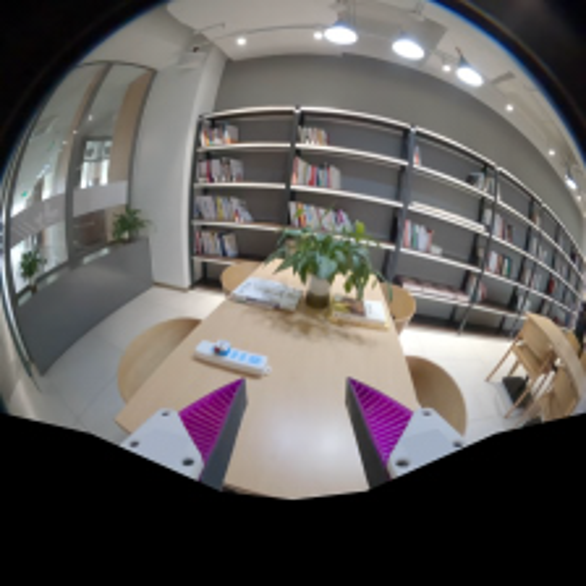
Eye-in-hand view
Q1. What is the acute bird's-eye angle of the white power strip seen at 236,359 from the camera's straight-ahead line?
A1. About 82°.

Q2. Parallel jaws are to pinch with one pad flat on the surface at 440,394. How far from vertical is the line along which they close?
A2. About 71°.

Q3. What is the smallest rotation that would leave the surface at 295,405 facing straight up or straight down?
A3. About 0°.

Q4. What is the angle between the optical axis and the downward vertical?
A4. About 64°.

